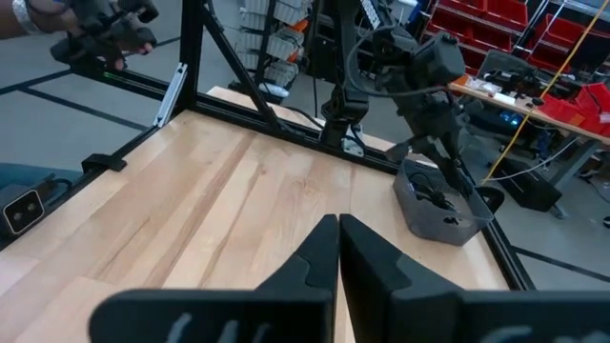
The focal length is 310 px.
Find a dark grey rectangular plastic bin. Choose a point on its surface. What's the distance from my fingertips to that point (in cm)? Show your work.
Where the fingertips would meet: at (335, 225), depth ≈ 10.9 cm
Dark grey rectangular plastic bin: at (424, 214), depth ≈ 55.4 cm
Forward = object depth − fingertip depth = 55.4 − 10.9 = 44.5 cm
Right of the fingertips ≈ 20.3 cm
Down from the fingertips ≈ 5.7 cm
Distance = √(forward² + right² + down²) = √(44.5² + 20.3² + 5.7²) = 49.2 cm
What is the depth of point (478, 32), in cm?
356.9
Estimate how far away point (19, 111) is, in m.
1.73
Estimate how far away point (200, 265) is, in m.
0.40
